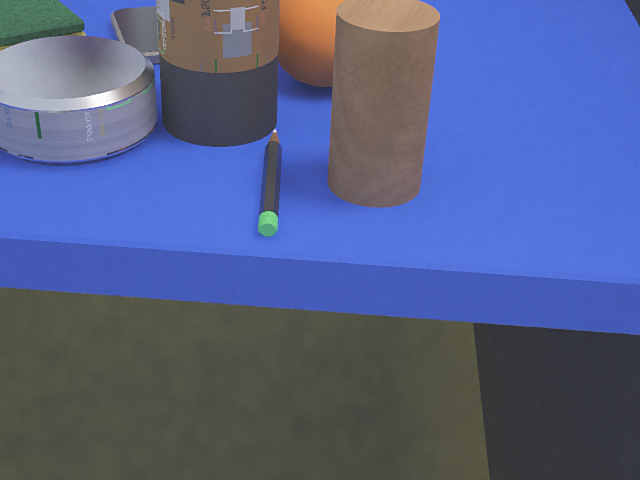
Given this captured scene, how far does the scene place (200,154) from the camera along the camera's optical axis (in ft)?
1.54

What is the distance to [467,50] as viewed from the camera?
597 millimetres

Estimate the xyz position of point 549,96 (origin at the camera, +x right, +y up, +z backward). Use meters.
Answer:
(0.131, 0.082, -0.545)

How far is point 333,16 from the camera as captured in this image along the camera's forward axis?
19.82 inches

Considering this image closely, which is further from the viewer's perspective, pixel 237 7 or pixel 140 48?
pixel 140 48

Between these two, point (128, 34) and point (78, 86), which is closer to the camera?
point (78, 86)

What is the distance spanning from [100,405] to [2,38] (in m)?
1.23

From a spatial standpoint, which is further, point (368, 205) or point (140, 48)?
point (140, 48)

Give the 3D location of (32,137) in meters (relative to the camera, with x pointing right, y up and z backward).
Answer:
(-0.134, 0.048, -0.443)

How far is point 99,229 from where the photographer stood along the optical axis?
41.1cm

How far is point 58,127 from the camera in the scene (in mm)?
439

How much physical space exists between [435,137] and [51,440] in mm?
1245

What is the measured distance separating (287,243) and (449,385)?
136.2 cm

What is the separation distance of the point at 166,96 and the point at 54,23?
0.284 ft

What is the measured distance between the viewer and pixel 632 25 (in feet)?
2.12

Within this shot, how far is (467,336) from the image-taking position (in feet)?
6.04

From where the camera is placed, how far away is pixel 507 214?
436mm
